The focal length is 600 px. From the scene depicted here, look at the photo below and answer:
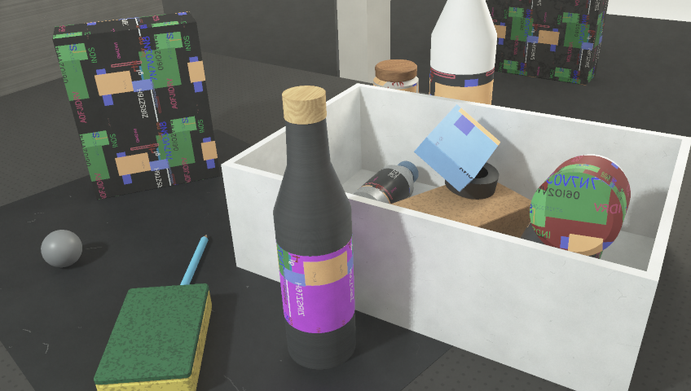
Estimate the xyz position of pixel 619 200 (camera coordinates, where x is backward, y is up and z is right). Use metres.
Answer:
(-0.445, -0.004, 0.204)

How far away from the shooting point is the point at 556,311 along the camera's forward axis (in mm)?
447

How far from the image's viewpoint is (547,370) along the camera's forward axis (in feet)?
1.559

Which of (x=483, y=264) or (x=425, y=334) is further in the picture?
(x=425, y=334)

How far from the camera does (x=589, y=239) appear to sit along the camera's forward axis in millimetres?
455

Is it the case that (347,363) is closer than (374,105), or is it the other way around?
(347,363)

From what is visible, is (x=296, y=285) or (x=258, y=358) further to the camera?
(x=258, y=358)

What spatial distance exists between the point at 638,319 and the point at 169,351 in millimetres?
355

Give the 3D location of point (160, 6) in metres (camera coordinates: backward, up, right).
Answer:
(-1.381, 0.438, -0.427)

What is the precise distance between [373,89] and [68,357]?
44.9cm

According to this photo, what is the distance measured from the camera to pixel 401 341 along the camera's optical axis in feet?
1.718

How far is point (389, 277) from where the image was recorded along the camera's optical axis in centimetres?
52.1

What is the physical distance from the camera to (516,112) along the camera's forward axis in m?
0.660

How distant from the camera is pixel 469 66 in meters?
0.681

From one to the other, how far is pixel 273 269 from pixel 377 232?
0.144 meters

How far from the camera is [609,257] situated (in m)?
0.615

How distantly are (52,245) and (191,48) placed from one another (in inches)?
10.96
